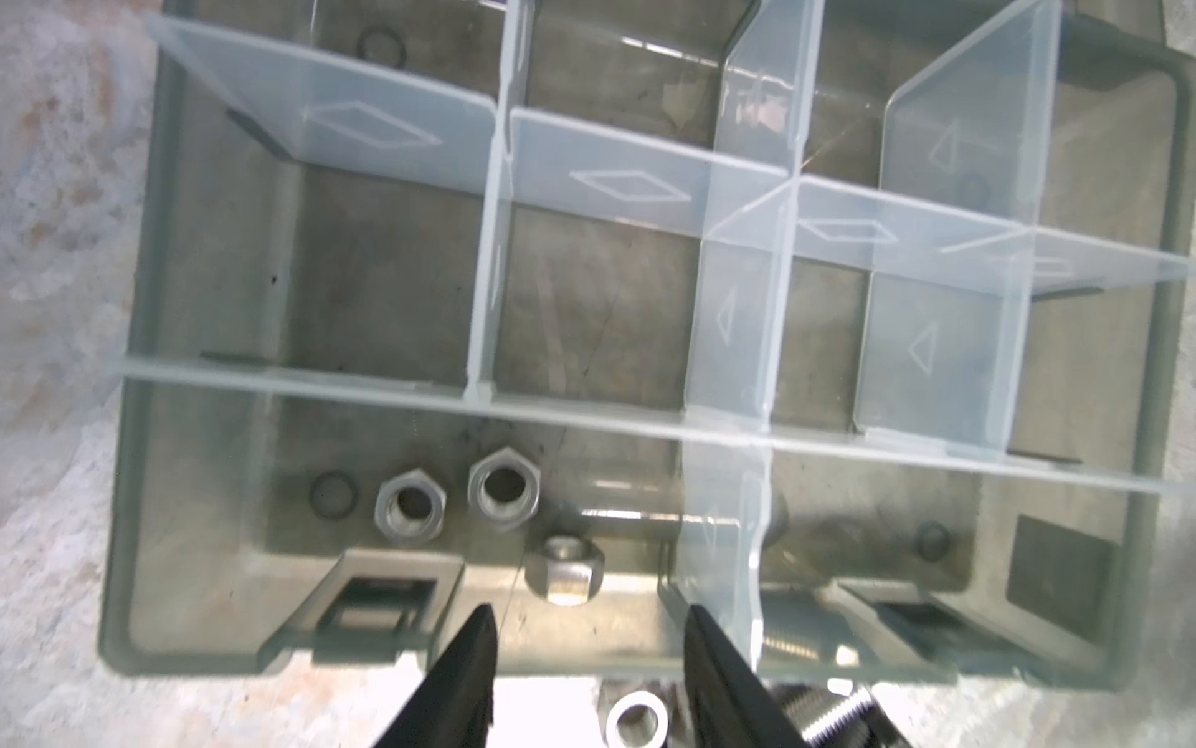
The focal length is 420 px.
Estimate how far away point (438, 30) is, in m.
0.143
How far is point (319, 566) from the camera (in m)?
0.141
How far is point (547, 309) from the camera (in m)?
0.151
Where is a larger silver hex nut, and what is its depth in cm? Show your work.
Position in the image: (408, 510)
Edges: (405, 546), (414, 469)
Size in pixels = √((414 - 405)² + (546 - 469)²) = 78 px
Actual size ≈ 2.4 cm
Distance from the camera = focal length · actual size / size in pixels = 420 · 2.4 / 78 = 12.9 cm
